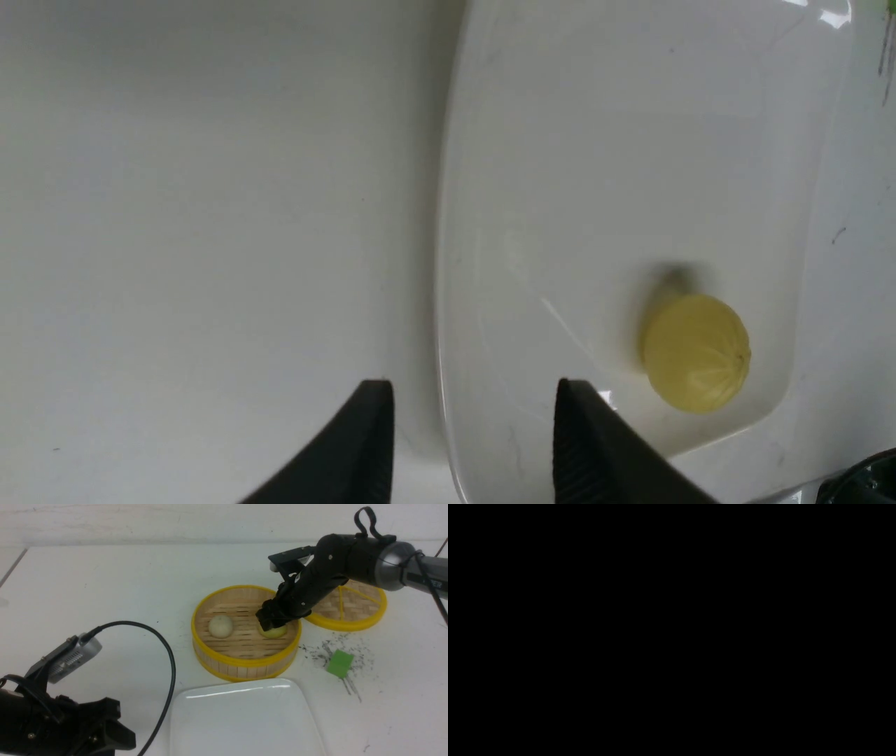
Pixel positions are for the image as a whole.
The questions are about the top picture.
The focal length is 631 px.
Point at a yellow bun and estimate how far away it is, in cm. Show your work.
Pixel: (697, 353)
Edges: (670, 302), (723, 406)
Span in pixels = sqrt((723 - 670)^2 + (406 - 302)^2) = 117 px
Actual span: about 5.2 cm
Depth = focal length * actual span / span in pixels = 631 * 5.2 / 117 = 28.0 cm
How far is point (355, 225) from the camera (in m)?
0.211
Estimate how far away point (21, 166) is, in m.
0.158
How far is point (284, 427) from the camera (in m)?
0.211
